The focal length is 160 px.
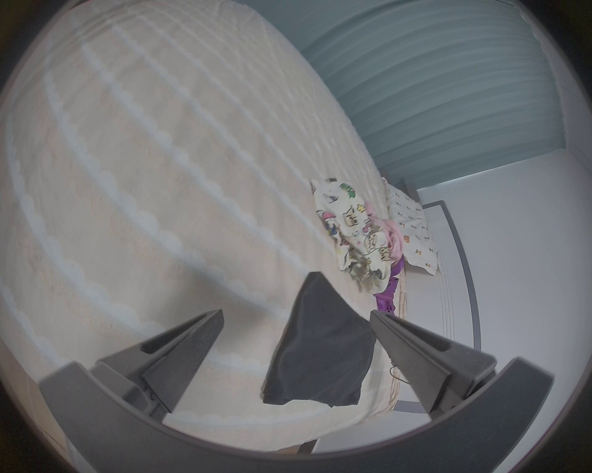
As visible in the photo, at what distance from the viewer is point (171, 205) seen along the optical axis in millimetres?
132

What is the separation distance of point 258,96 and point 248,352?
16.95 inches

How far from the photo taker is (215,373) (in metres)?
0.121

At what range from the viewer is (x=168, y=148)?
0.132m

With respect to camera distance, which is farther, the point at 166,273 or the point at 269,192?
the point at 269,192

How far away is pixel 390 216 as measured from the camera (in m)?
0.919

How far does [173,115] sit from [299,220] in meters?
0.239

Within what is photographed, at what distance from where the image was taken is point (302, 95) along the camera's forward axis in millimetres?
424

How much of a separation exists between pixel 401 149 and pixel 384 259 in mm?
1412

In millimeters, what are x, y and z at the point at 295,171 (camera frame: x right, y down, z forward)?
(0, -125, 294)

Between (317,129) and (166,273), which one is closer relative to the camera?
(166,273)

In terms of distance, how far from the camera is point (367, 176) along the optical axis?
29.61 inches

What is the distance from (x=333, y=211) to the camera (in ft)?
1.069

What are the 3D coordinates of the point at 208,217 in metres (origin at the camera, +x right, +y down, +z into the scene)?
(-0.094, -0.021, 0.159)

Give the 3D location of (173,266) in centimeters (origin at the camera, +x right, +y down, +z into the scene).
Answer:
(-11.2, 2.7, 12.4)

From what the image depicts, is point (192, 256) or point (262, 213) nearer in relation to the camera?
point (192, 256)

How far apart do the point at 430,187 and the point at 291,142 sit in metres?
1.678

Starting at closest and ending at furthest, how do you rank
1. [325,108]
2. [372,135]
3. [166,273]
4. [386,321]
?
[386,321] < [166,273] < [325,108] < [372,135]

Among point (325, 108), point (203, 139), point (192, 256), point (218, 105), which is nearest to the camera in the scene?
point (192, 256)

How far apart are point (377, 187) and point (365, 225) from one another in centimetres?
66.6

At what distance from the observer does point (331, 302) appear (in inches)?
10.65

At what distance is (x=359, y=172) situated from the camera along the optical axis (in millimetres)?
648

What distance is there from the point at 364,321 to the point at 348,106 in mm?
1493
